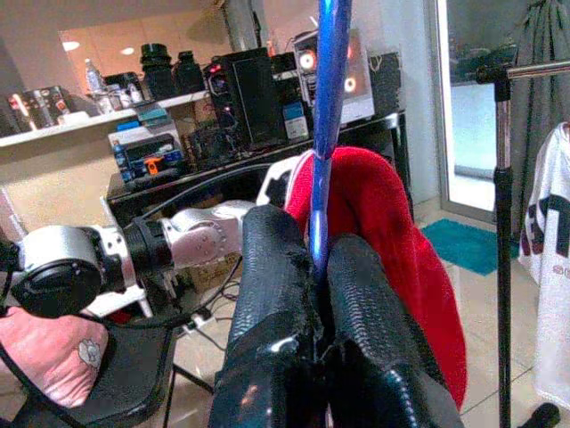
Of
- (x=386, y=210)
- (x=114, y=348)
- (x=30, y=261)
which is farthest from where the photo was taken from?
(x=114, y=348)

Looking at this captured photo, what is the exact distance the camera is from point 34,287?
0.986ft

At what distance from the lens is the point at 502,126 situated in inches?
24.11

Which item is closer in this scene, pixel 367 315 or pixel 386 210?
pixel 367 315

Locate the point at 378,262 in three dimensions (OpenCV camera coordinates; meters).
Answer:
(0.022, 0.012, 0.083)

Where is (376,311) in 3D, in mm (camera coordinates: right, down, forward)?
(16, 18, 62)

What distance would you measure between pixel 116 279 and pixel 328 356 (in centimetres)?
34.0

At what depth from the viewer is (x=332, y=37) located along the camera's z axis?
70 mm

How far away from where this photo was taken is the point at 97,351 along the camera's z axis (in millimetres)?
873

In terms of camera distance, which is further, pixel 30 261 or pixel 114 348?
pixel 114 348

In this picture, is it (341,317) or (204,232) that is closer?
(341,317)

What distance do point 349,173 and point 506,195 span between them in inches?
25.68

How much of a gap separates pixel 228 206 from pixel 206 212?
2.5 centimetres

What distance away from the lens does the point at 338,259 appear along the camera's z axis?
80mm

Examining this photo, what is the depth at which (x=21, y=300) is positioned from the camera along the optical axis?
0.302m

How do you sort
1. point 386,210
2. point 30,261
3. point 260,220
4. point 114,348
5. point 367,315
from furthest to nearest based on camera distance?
point 114,348
point 30,261
point 386,210
point 260,220
point 367,315

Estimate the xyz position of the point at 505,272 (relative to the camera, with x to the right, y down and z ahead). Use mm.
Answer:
(424, 119, 680)

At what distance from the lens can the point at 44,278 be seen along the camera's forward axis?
0.302m

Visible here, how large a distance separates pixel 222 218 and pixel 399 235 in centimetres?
28.7

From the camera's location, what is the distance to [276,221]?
0.280ft

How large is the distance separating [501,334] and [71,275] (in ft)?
2.511

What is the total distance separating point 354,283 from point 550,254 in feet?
2.371

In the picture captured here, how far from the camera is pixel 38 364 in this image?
0.801m
